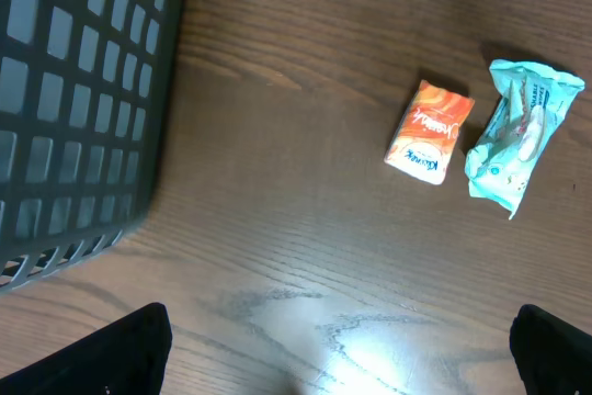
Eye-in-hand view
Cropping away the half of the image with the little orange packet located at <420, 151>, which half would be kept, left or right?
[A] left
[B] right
[A] left
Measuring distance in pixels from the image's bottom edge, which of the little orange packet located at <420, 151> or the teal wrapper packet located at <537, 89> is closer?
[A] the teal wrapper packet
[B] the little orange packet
[B] the little orange packet
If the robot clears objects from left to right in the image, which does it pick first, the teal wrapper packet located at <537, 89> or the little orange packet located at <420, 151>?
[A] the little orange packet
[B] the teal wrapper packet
[A] the little orange packet
